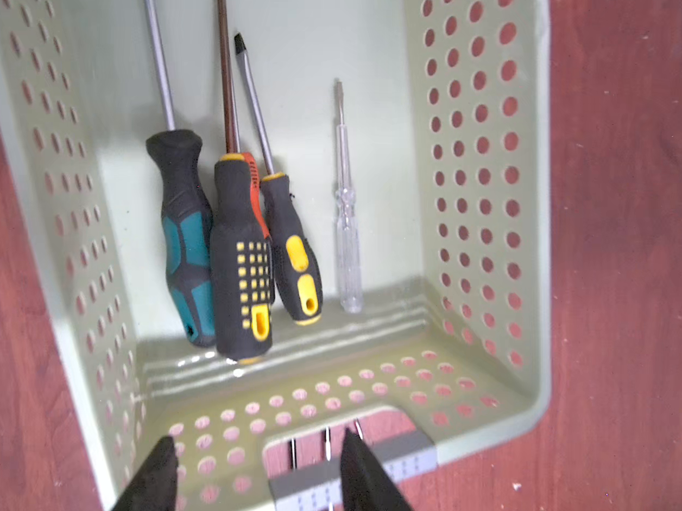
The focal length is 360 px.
**Estimate the distance between the camera and pixel (139, 276). Answer in a sentence.**
It's 195 mm away.

**is pixel (8, 374) closer than 410 mm to the camera**
yes

**Quick one: depth of pixel (90, 144)? Answer in a sentence.**
It's about 170 mm away.

